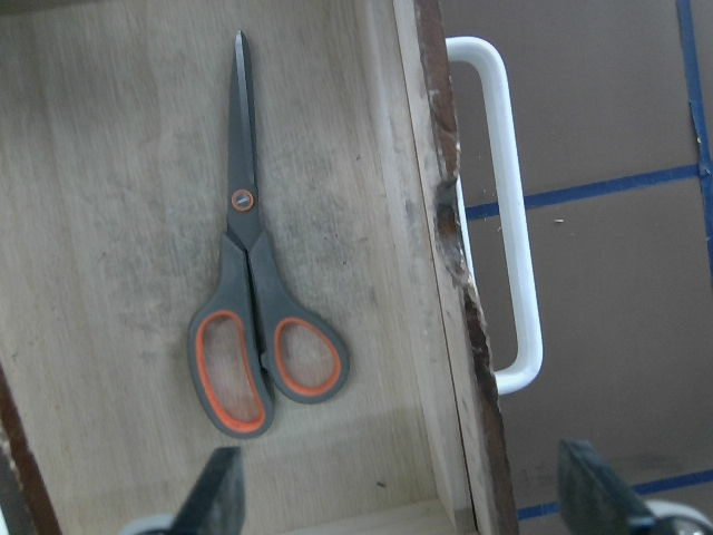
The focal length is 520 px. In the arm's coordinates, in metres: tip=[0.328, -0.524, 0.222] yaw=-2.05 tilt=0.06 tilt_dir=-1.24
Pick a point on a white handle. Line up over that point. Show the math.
White handle: at (474, 50)
Spot straight below the gripper: (373, 360)
Gap right in the image ≈ 0.045 m
Gap up in the image ≈ 0.148 m
Image right, in the arm's axes = (cos(yaw), sin(yaw)) = (cos(-2.05), sin(-2.05)) = (-0.461, -0.887)
Image up, in the arm's axes = (-sin(yaw), cos(yaw)) = (0.887, -0.461)
Move = gap right × image right + gap up × image up = 0.045 × (-0.461, -0.887) + 0.148 × (0.887, -0.461) = (0.111, -0.108) m
New position = tip + move = (0.328, -0.524) + (0.111, -0.108) = (0.439, -0.632) m
Length of the move = √(0.111² + (-0.108)²) = 0.155 m
Lined up already (within 0.02 m)? 0.155 ≥ 0.02, so no
